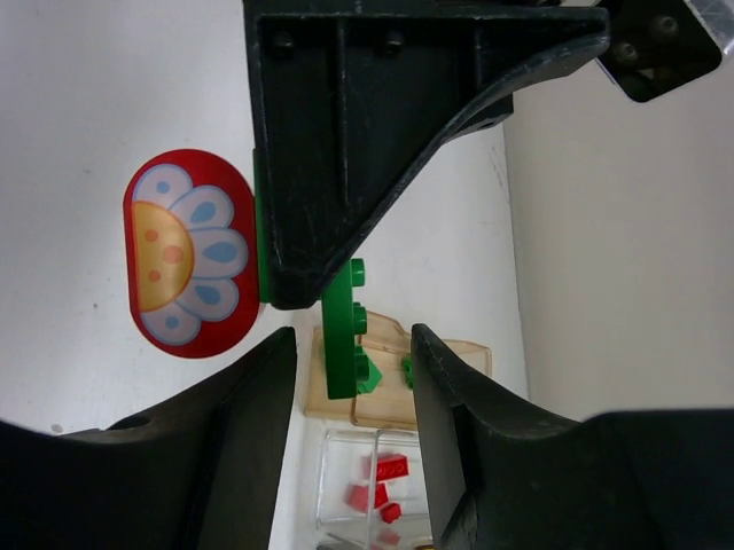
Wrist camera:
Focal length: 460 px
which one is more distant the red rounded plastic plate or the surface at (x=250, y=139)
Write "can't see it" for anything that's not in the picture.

the surface at (x=250, y=139)

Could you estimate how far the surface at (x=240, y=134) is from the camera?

36.4 cm

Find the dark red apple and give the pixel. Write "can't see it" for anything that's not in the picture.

can't see it

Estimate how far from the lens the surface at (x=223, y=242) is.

13.6 cm

